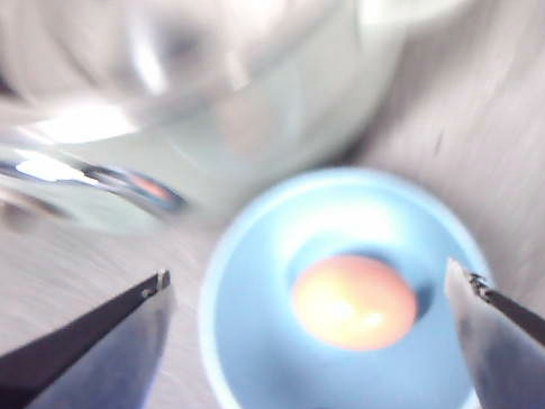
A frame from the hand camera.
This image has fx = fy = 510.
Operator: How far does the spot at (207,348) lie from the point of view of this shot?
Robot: Approximately 0.217 metres.
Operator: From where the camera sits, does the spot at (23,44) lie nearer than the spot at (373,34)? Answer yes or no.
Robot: No.
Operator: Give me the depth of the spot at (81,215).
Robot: Approximately 0.209 metres.
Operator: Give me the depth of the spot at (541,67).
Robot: Approximately 0.266 metres.
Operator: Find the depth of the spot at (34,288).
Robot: Approximately 0.294 metres.
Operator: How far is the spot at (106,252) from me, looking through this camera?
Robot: Approximately 0.291 metres.
